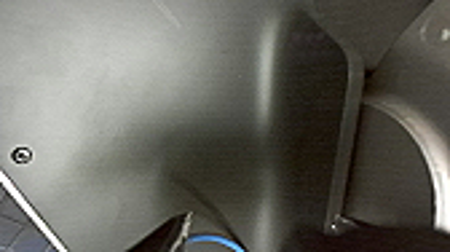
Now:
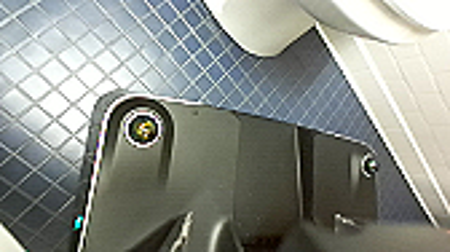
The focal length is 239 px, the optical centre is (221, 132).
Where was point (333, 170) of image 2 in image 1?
out of view
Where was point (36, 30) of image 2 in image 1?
out of view
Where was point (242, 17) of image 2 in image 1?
out of view
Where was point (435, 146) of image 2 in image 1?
out of view
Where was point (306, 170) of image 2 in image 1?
out of view
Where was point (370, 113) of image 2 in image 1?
out of view
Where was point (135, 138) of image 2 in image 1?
out of view
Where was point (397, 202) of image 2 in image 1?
out of view
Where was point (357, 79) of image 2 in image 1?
out of view
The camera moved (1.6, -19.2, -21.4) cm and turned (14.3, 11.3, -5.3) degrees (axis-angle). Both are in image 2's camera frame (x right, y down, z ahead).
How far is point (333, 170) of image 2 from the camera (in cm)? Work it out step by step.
Same point in image 1: out of view, so can't triangulate
Depth by eye ≈ 53.6 cm
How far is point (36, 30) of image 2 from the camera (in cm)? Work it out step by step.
Same point in image 1: out of view, so can't triangulate
Depth by eye ≈ 53.1 cm
